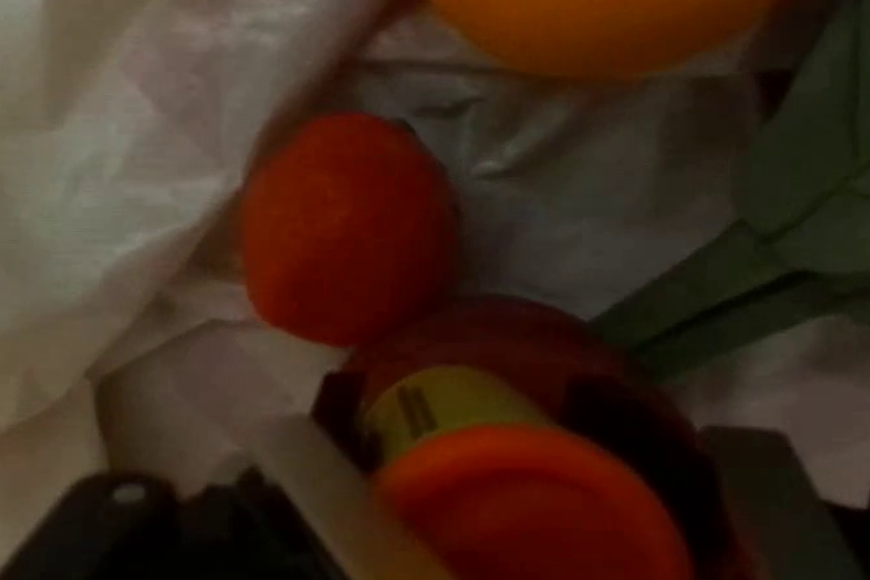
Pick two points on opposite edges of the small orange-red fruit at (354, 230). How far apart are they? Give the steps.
Physical span: about 4.6 cm
Endpoints: (236, 230), (459, 230)
Span in pixels = 459 - 236 = 223 px
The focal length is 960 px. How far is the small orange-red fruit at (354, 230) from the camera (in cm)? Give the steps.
Depth = focal length * physical span / span in pixels = 960 * 4.6 / 223 = 19.8 cm
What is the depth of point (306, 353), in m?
0.239
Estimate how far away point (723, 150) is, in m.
0.192
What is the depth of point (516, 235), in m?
0.212
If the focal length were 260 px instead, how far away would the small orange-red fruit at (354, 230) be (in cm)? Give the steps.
Depth = focal length * physical span / span in pixels = 260 * 4.6 / 223 = 5.4 cm
